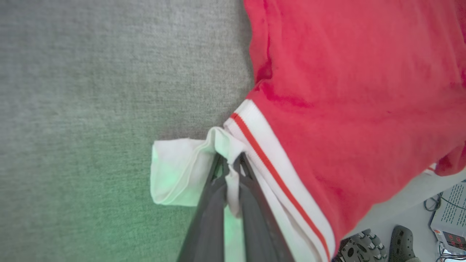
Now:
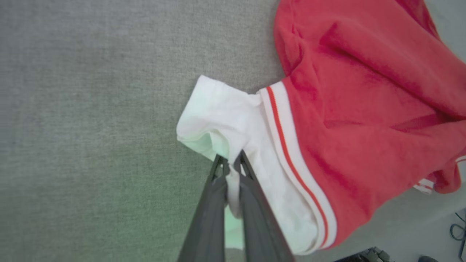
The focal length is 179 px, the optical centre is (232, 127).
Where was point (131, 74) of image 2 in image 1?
[59, 28]
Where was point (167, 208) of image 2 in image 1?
[129, 214]
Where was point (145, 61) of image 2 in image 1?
[79, 8]
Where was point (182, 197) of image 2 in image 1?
[147, 200]
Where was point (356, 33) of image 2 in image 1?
out of view
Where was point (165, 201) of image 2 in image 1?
[125, 206]
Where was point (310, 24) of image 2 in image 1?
out of view
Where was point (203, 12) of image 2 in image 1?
out of view
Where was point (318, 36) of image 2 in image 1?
out of view
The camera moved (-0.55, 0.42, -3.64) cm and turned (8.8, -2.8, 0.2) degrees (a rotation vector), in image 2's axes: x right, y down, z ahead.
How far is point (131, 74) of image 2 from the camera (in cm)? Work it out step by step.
Same point in image 1: (59, 28)
Lens distortion: too large to triangulate
Depth by eye: about 12.3 cm
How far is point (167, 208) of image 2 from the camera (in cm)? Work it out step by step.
Same point in image 1: (129, 214)
Lens distortion: small
Corrected for the turn = (129, 214) rotated by (-8.8, 2.8, -0.2) degrees = (132, 248)
Disparity in y = 248 - 208 = 40 px
Pixels from centre = 248 - 127 = 121 px
Depth = (focal length * move down - pixels from centre * move ahead) / disparity = (179 * 0.42 - 121 * (-3.64)) / 40 = (75.18 - (-440.44)) / 40 = 515.62 / 40 = 12.9 cm
